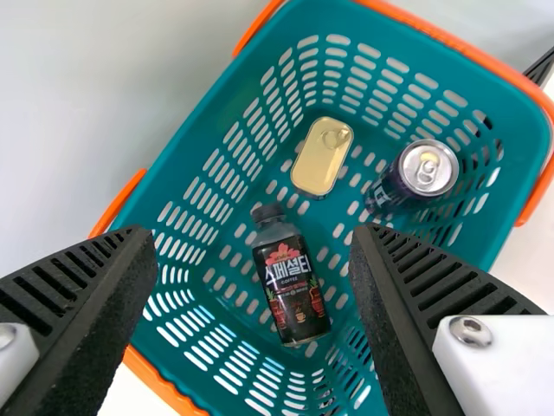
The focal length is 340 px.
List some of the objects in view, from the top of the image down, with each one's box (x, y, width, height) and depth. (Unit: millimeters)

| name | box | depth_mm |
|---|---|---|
| teal plastic basket | [112, 0, 438, 416] | 377 |
| gold sardine can | [291, 116, 62, 83] | 424 |
| dark soda can | [364, 140, 95, 74] | 313 |
| dark soda can | [252, 204, 79, 142] | 379 |

